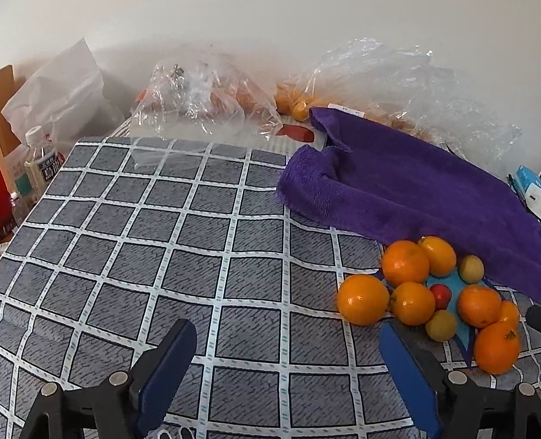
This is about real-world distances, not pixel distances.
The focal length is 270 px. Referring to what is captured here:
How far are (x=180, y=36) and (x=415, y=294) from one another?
1.755 feet

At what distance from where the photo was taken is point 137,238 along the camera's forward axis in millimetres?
188

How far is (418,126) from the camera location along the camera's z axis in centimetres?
38.0

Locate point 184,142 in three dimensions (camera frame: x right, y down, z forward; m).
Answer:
(-0.094, -0.084, 0.276)

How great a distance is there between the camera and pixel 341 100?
393mm

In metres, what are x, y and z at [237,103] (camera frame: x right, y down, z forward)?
(-0.042, -0.143, 0.310)

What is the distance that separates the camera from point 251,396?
11.9 cm

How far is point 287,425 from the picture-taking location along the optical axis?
0.11 metres

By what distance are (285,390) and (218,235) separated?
0.397ft

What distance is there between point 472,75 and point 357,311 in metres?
0.54

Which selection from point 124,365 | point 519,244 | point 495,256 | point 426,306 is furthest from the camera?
point 519,244

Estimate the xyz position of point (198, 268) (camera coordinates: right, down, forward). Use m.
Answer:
(-0.050, 0.033, 0.178)

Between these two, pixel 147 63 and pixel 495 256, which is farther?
pixel 147 63

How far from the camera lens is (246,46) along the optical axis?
16.26 inches

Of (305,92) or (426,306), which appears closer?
(426,306)

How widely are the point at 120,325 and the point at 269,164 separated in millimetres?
205

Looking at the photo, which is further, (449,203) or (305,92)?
(305,92)

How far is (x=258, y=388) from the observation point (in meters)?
0.12

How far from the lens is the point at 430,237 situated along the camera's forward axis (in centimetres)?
19.8

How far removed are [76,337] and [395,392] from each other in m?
0.20

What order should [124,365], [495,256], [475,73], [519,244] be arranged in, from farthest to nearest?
[475,73] → [519,244] → [495,256] → [124,365]

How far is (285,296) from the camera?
167mm

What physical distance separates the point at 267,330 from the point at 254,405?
4.6 cm
